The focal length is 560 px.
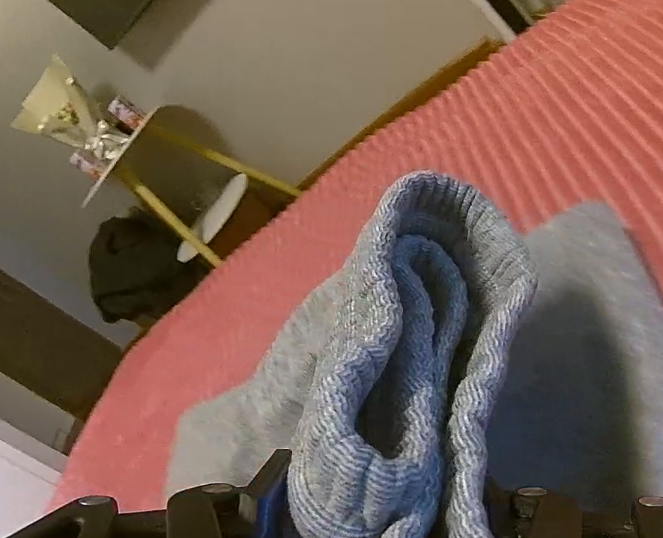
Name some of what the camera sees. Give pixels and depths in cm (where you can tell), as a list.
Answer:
- ribbed waistband (434,306)
- pants (598,366): 21.4 cm

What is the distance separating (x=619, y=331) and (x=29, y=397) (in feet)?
10.91

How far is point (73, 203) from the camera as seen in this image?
222.9 centimetres

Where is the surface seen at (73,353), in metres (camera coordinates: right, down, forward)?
(-1.376, 0.413, 2.730)

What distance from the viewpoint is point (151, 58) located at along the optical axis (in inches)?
72.78

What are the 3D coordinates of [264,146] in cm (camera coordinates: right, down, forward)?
(-25.0, -45.9, 204.4)

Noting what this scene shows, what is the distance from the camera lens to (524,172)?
364 mm

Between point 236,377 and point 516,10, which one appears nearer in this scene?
point 236,377

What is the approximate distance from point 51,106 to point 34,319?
1.36 m

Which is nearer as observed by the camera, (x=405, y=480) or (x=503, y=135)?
(x=405, y=480)

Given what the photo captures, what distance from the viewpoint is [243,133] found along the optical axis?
6.639 feet

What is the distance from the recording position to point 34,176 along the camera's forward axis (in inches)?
84.61

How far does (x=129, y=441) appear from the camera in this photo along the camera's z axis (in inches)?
25.40

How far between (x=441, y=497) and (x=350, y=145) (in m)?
1.98

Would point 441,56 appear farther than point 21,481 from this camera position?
Yes

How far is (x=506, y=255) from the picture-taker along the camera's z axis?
0.13 metres

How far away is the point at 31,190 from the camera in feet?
7.20

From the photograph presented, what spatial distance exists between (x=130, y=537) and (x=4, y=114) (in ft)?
7.81
